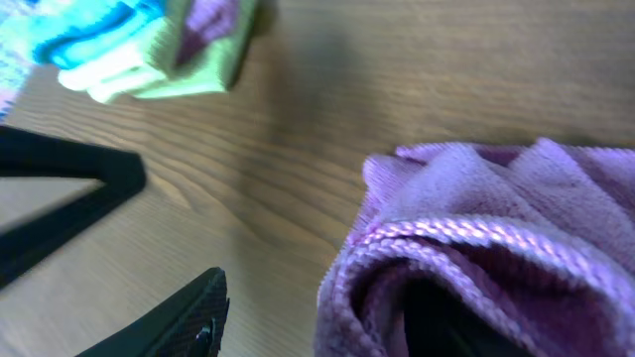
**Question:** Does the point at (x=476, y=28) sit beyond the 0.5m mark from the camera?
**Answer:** No

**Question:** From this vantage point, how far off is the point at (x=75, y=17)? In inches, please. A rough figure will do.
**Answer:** Approximately 10in

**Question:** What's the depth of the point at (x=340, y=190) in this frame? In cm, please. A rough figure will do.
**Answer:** Approximately 21cm

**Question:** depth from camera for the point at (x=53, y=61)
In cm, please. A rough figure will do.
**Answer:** Approximately 29cm

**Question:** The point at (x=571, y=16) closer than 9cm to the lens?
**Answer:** No

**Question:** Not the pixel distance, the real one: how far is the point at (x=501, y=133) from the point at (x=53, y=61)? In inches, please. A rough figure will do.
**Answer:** Approximately 15in

